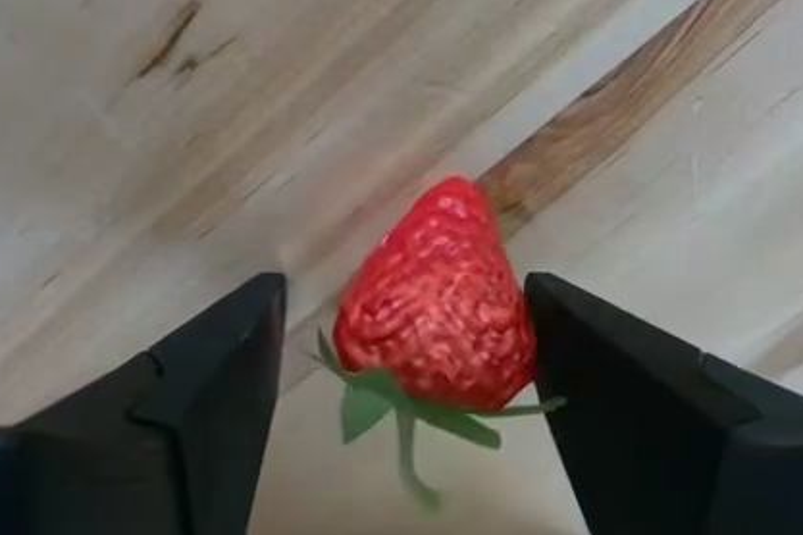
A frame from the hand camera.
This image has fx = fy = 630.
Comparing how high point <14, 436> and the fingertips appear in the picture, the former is lower.
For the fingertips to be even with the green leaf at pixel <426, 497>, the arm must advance 2.0 cm.
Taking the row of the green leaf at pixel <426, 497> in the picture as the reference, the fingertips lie above it.
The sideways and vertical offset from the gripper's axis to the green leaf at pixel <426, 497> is 0.7 cm to the right and 6.4 cm down.
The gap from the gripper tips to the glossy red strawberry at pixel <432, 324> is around 2.2 cm.
